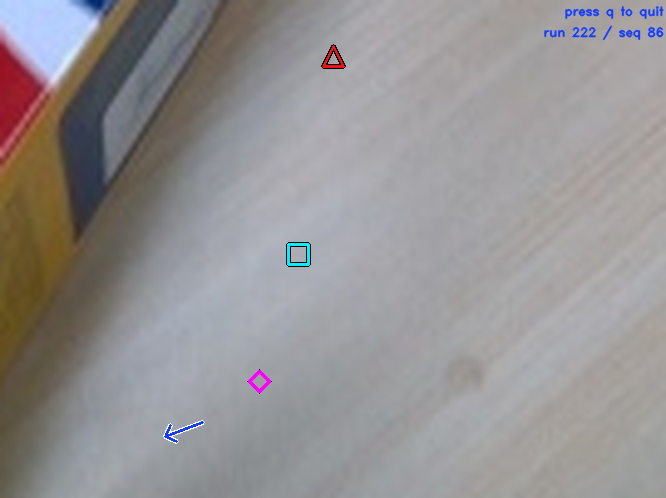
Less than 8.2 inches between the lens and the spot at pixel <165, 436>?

Yes.

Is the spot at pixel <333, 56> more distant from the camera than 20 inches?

No.

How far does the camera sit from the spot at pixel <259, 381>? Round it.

Around 7 inches.

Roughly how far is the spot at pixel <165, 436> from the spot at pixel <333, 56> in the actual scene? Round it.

Around 3 inches.

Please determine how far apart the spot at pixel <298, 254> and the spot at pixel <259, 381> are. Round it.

Around 1 inch.

